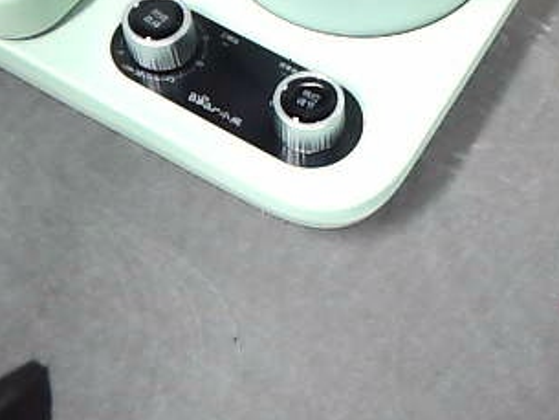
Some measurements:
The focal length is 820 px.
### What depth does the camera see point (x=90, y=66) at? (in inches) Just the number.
16.0

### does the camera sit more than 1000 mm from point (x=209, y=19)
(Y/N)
N

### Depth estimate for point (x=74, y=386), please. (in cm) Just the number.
39.4

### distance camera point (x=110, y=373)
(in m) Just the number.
0.396

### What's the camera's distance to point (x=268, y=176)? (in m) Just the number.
0.378

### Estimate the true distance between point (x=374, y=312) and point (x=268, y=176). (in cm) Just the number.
8.8

